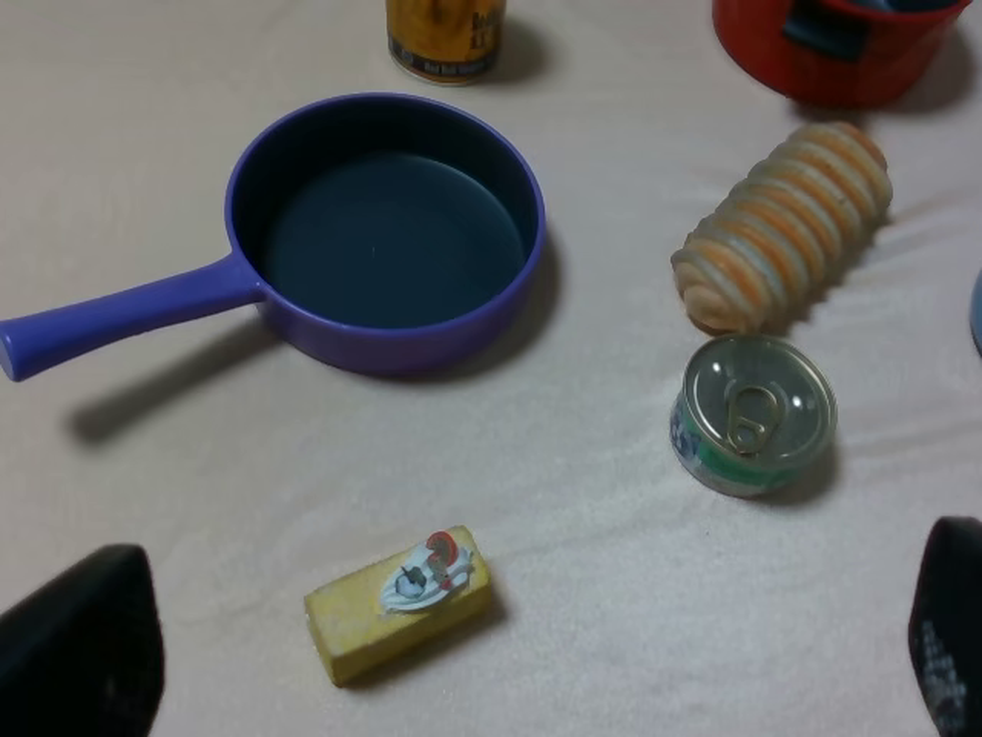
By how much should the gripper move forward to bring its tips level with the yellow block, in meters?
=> 0.160
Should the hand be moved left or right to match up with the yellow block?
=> left
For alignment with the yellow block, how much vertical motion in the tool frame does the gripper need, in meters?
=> down by 0.134
